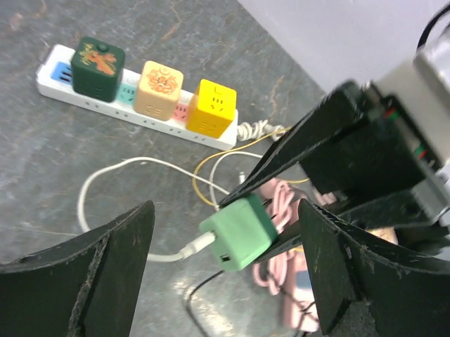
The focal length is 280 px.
Looking at the picture, what's the actual width of the mint-green USB charger plug? Report lengths in millimetres. Answer in a sentence. Answer: The width across the mint-green USB charger plug works out to 47 mm.
As seen in the photo, which lies farther from the camera: the dark green cube at (x=97, y=62) or the mint-green USB charger plug? Answer in a sentence. Answer: Seen from the camera, of the dark green cube at (x=97, y=62) and the mint-green USB charger plug the further one is the dark green cube.
